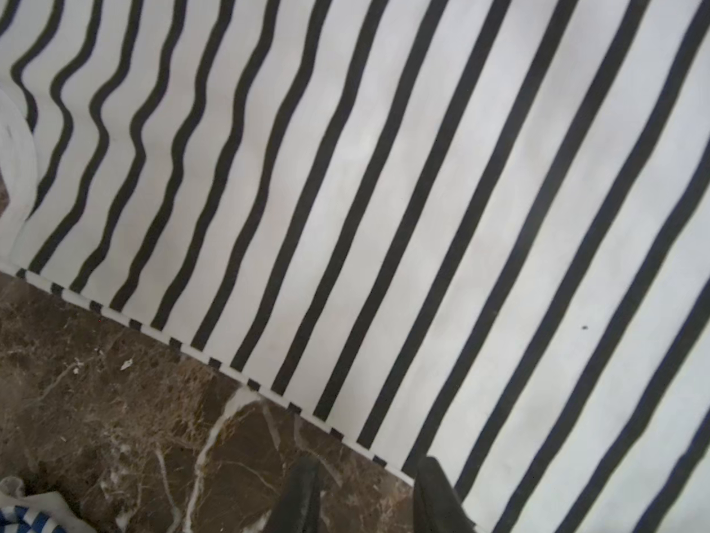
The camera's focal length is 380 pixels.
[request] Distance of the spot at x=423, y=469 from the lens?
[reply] 8.7 cm
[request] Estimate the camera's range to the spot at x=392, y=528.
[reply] 14.4 cm
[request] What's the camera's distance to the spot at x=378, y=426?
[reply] 14.1 cm
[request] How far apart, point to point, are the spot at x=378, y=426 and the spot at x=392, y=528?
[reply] 3.8 cm
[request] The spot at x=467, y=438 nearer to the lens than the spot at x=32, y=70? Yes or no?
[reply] yes
